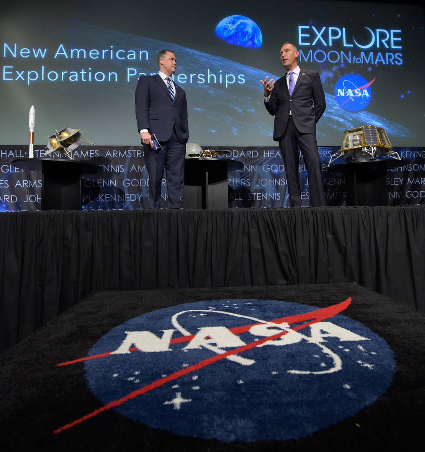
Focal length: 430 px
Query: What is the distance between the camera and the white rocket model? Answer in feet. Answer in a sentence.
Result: The camera is separated from the white rocket model by 14.6ft.
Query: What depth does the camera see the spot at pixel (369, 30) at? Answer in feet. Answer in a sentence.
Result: The camera sees the spot at pixel (369, 30) at a depth of 22.9ft.
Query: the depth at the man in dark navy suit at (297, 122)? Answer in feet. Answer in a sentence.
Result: The depth of the man in dark navy suit at (297, 122) is 15.3ft.
